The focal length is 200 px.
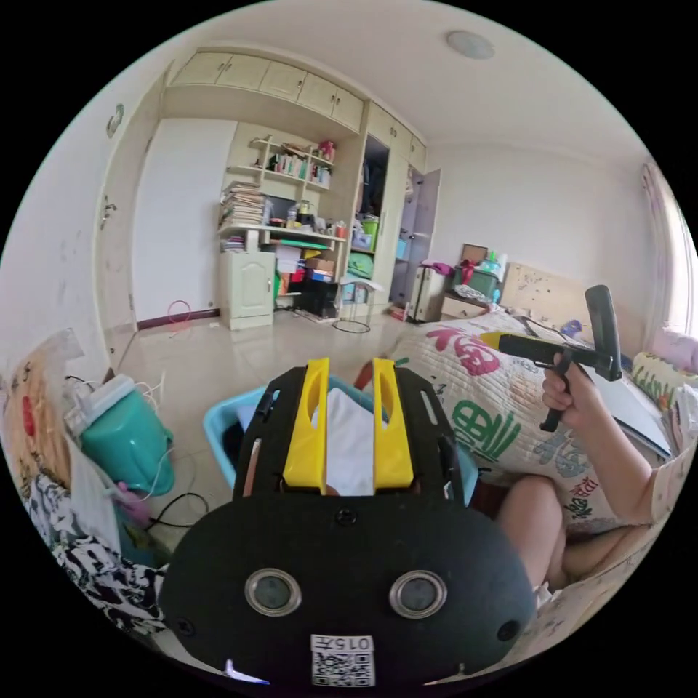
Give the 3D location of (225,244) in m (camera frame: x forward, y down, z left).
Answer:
(1.562, -1.066, 1.216)

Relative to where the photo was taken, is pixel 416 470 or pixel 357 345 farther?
pixel 357 345

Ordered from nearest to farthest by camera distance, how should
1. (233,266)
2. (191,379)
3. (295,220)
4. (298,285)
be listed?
1. (191,379)
2. (233,266)
3. (295,220)
4. (298,285)

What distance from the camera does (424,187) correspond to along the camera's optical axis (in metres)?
2.395

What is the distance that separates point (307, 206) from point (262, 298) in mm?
1233

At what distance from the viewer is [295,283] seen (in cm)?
230.3

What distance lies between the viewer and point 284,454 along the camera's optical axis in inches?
2.67

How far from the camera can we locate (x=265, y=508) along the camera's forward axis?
0.045 meters

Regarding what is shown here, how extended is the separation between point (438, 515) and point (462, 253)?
3.094 m

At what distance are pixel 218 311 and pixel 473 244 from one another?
335.1 centimetres

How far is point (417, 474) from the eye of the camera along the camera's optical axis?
61mm

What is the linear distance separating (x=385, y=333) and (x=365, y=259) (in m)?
1.004

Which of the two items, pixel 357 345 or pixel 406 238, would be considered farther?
pixel 406 238

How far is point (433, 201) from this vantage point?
7.810 ft

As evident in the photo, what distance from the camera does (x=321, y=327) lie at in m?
2.105

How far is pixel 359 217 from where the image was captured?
2181 millimetres

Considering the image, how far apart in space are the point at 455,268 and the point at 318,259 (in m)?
1.694

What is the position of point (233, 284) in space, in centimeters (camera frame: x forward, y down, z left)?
(158.7, -64.1, 106.7)

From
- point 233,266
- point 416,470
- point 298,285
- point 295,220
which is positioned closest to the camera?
point 416,470

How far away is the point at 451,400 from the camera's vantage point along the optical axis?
1.414 ft

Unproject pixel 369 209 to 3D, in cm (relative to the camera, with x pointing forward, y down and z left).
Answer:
(221.5, -186.5, -22.1)

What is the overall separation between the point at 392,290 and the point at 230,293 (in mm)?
2337
